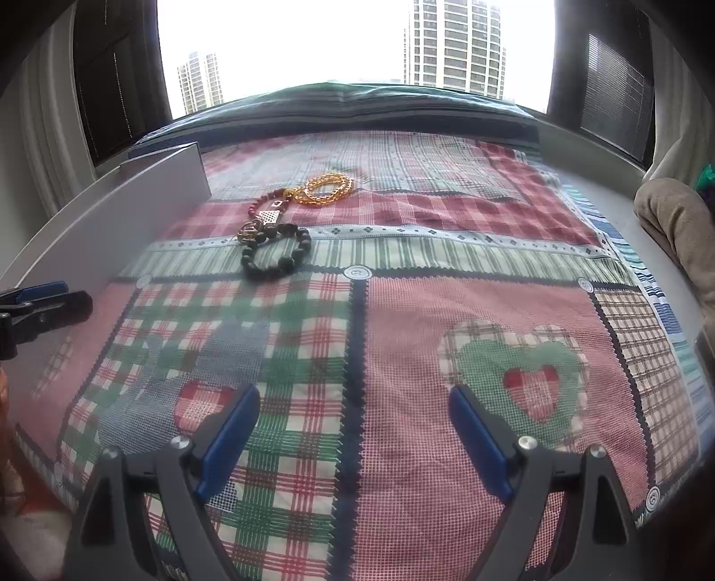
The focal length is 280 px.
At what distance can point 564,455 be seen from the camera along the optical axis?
0.057 metres

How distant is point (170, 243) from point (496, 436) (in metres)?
0.379

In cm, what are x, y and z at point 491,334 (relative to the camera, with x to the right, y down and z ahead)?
(10.1, 1.9, 18.2)

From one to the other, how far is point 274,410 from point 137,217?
32.1cm

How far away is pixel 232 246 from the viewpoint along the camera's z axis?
27.8cm

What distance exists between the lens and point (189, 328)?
0.202m

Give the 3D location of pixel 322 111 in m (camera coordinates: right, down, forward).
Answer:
(-0.072, -0.468, 0.529)

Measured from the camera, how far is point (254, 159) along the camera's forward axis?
48.2 cm

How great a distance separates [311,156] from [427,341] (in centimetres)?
44.1

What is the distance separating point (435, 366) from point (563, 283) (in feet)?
0.604

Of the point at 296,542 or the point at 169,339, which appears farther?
the point at 169,339

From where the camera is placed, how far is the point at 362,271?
9.24 inches

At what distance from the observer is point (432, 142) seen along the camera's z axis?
51.5cm

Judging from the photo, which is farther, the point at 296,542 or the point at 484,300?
the point at 484,300

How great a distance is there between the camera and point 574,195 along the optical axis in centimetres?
38.1

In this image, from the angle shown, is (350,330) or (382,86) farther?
(382,86)

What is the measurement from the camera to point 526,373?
0.518ft
